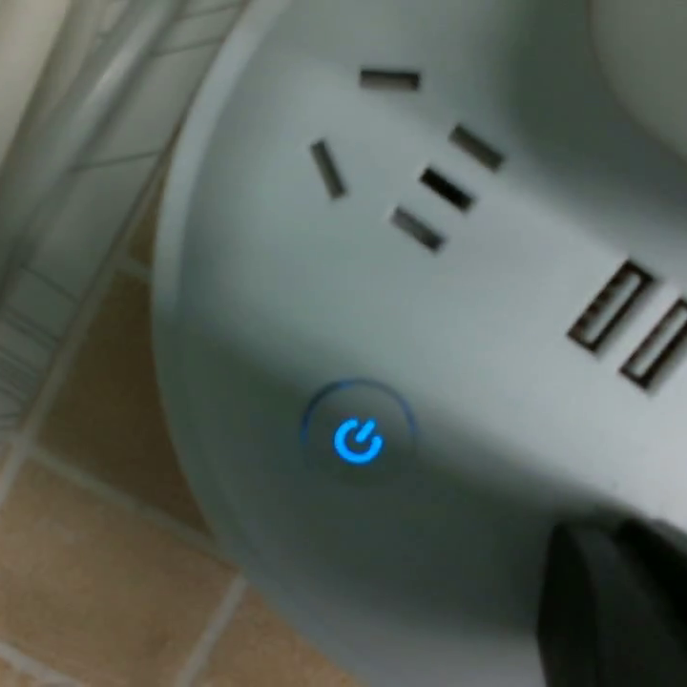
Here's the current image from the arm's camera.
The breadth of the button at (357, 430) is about 1.6 cm.
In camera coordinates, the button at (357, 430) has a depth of 12.1 cm.
